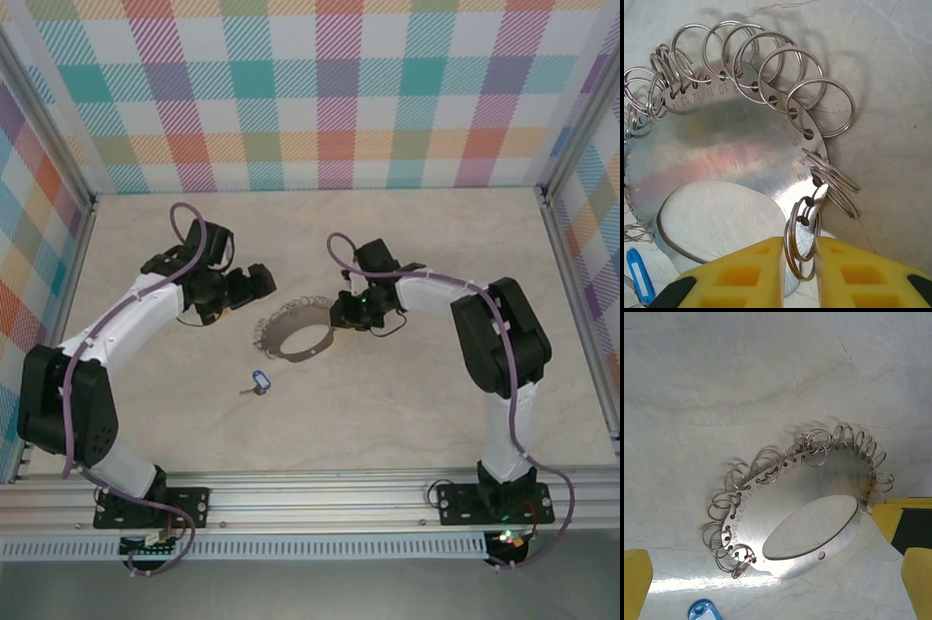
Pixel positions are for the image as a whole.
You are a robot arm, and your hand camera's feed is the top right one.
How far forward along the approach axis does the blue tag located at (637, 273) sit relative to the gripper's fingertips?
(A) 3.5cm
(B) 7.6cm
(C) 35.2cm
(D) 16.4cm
B
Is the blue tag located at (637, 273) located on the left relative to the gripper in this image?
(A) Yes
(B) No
A
